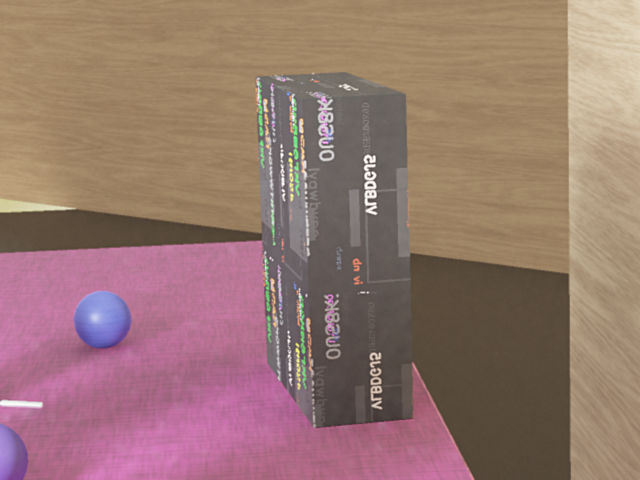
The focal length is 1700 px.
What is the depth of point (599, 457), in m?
1.51
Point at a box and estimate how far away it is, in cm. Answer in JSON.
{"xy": [336, 245], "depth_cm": 95.9}
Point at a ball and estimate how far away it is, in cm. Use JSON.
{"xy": [102, 319], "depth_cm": 115.5}
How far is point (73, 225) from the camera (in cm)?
515.4
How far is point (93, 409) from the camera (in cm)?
103.0
